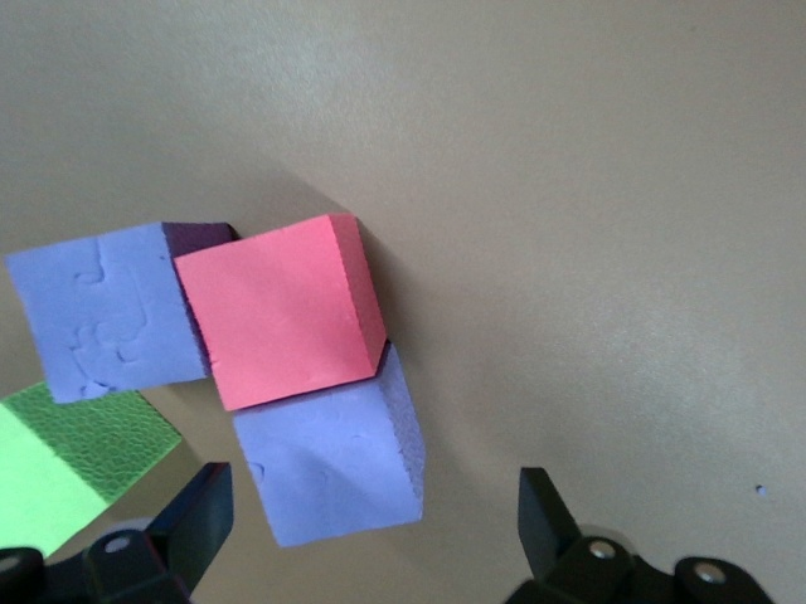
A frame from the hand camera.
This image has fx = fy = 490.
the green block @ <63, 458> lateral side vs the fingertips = left
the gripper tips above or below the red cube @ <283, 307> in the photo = below
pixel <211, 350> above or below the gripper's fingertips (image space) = above
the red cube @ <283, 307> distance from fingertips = 7.1 cm
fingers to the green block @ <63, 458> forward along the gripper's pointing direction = 2.8 cm
